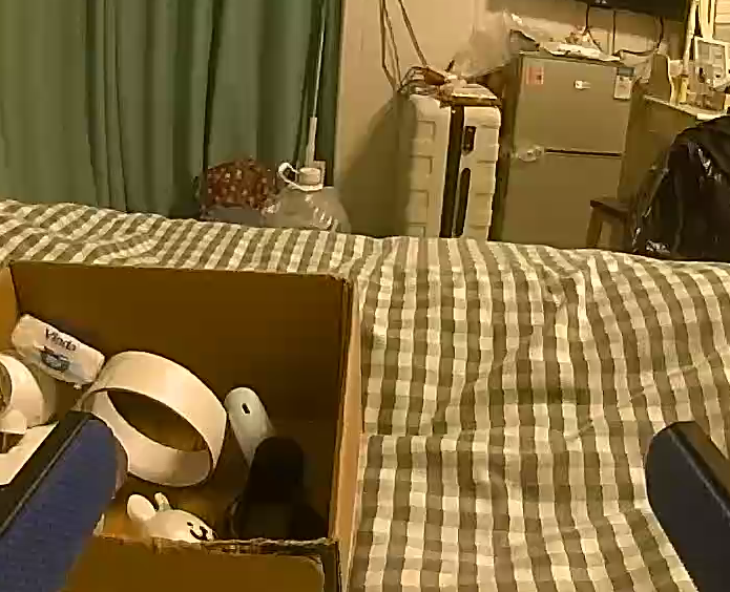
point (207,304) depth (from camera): 38 cm
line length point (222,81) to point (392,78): 65 cm
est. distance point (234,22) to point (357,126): 61 cm
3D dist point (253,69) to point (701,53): 172 cm
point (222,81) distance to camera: 231 cm
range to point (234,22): 221 cm
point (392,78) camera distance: 225 cm
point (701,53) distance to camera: 209 cm
